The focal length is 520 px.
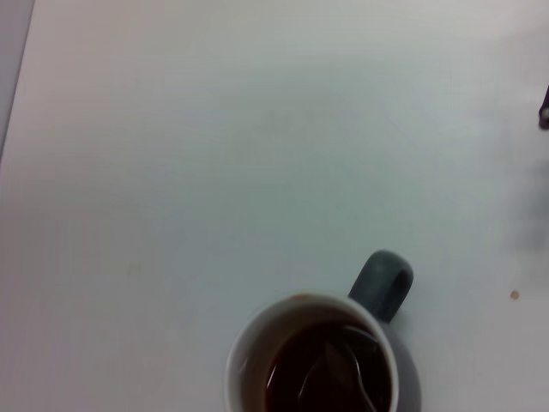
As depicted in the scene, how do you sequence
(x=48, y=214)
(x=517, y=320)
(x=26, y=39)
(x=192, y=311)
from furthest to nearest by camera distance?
(x=26, y=39) > (x=48, y=214) > (x=192, y=311) > (x=517, y=320)

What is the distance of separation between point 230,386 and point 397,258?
0.101 metres

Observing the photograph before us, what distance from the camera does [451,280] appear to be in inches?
12.23

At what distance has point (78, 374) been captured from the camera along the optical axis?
14.11 inches

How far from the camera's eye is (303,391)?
0.307 metres

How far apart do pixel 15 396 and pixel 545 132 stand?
0.392 metres

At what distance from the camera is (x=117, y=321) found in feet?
1.198

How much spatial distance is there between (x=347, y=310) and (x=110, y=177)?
24.7cm

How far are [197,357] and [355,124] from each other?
191 millimetres

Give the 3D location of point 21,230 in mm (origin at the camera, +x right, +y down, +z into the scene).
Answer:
(-196, 18, 420)

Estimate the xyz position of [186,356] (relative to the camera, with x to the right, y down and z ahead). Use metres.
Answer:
(-0.053, 0.097, 0.341)

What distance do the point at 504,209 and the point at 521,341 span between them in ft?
0.254

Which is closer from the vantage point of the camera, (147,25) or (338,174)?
(338,174)

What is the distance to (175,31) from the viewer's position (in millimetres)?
454

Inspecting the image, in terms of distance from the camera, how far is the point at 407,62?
0.375 meters

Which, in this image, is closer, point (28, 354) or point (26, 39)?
point (28, 354)

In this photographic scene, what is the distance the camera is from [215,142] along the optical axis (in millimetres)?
399

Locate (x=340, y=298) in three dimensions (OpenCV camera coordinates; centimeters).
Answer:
(3.2, 4.0, 23.4)

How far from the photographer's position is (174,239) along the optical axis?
0.377 meters

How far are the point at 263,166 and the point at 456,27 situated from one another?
0.553ft

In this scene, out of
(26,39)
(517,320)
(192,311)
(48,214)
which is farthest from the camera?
(26,39)

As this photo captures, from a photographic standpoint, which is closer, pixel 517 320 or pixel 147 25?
pixel 517 320

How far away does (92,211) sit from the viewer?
407 millimetres
